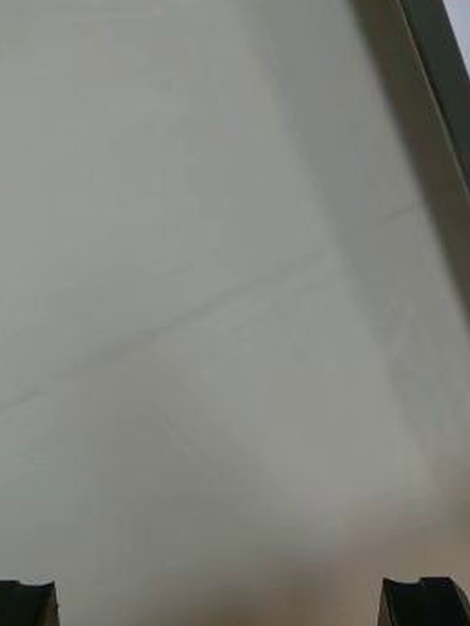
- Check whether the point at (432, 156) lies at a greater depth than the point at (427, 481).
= nope
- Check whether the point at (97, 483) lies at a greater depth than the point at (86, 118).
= yep
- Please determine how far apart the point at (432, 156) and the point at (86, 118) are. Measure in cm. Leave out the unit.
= 11.9
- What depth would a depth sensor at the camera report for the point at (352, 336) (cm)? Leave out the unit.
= 26.3
